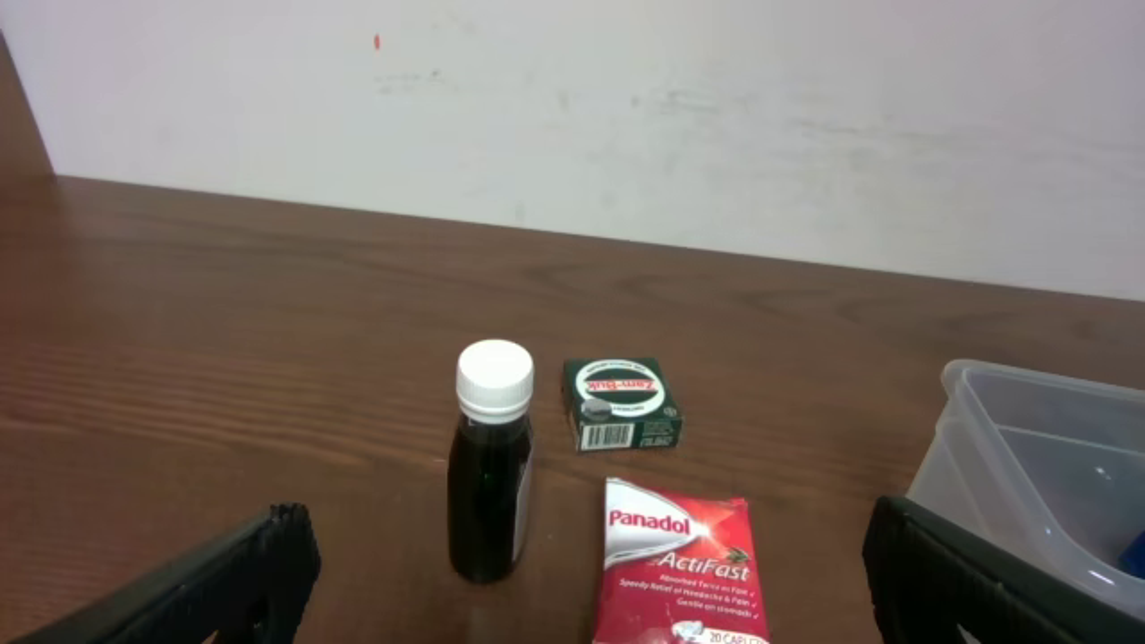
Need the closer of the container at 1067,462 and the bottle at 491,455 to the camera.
The bottle.
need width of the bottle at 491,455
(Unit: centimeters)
3.3 cm.
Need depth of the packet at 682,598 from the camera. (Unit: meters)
0.234 m.
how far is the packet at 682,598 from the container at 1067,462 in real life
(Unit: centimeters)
24.0 cm.
